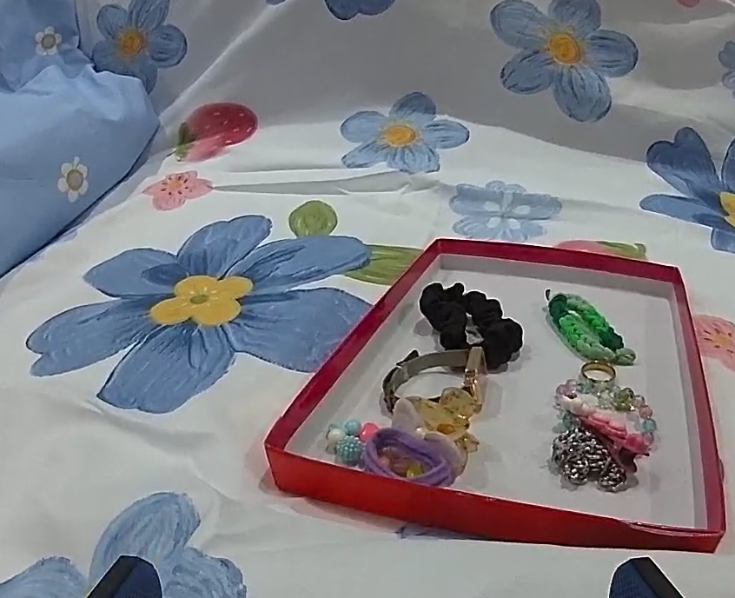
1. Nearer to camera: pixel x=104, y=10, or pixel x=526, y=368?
That's pixel x=526, y=368.
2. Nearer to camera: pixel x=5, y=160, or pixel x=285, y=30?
That's pixel x=5, y=160.
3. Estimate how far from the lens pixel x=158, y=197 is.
It's about 0.580 metres away.
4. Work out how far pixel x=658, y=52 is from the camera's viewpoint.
Its depth is about 0.552 metres.
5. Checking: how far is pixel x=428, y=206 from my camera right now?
Depth: 0.550 metres.
